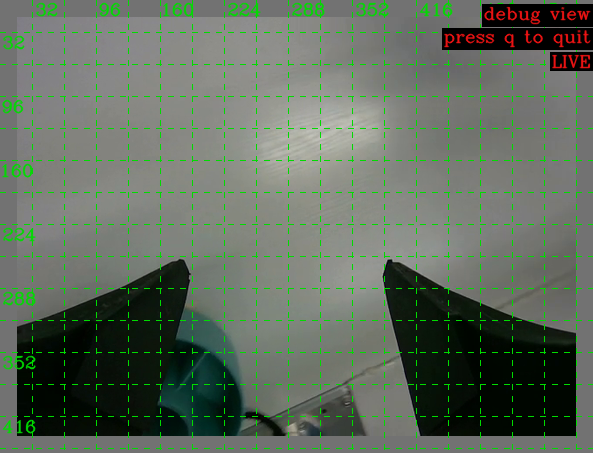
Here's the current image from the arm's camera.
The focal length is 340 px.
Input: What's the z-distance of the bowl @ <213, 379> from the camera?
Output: 14.3 inches or so.
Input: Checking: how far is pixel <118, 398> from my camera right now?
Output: Looks like 3.7 inches.
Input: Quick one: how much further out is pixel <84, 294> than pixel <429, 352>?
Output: That's about 9.8 inches.
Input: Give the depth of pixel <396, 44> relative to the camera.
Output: Pixel <396, 44> sits about 15.5 inches away.
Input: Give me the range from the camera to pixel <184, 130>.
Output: 13.8 inches from the camera.
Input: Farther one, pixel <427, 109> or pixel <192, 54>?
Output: I'd go with pixel <427, 109>.
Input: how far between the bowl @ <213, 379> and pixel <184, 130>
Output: ~10.4 inches
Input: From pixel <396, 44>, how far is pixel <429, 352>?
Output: Close to 15.4 inches.
